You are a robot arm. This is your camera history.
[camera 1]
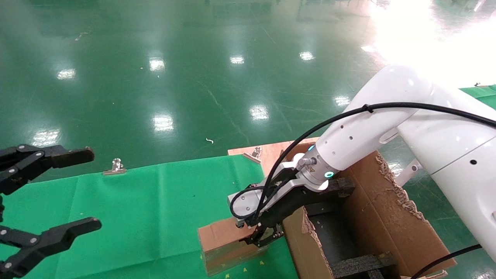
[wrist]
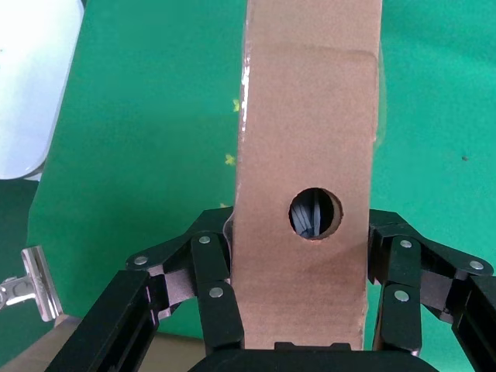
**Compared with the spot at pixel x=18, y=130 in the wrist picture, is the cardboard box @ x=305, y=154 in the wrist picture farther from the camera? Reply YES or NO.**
NO.

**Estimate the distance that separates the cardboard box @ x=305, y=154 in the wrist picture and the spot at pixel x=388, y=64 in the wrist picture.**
Approximately 324 millimetres.

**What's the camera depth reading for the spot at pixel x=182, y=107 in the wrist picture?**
Approximately 380 millimetres.

